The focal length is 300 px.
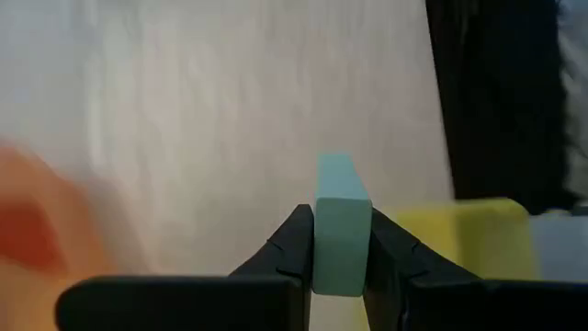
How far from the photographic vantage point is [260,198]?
0.252 meters

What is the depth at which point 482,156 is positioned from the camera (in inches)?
12.83

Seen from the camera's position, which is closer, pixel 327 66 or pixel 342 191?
pixel 342 191

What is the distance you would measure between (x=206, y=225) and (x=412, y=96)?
0.778ft

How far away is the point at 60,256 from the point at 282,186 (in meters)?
0.167

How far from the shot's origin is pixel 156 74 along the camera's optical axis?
0.784 feet

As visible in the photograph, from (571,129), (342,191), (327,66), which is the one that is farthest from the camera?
(571,129)

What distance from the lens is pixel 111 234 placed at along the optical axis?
21.7cm

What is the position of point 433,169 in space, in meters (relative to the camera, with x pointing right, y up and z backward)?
(0.140, -0.001, -0.304)

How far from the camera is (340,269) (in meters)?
0.079

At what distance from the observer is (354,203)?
0.252 ft

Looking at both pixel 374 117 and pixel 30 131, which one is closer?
pixel 30 131

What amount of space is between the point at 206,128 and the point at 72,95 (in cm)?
9.9

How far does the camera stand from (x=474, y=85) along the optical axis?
1.085 ft

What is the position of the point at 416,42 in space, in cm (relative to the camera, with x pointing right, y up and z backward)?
(12.8, 13.5, -31.7)

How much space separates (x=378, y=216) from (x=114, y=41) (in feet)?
0.815

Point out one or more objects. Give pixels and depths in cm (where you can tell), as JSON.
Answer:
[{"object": "orange tray", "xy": [37, 231], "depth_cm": 20.0}, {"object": "yellow tray", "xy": [468, 240]}, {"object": "teal-green block", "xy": [341, 198], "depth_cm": 7.7}]

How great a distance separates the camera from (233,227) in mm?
243
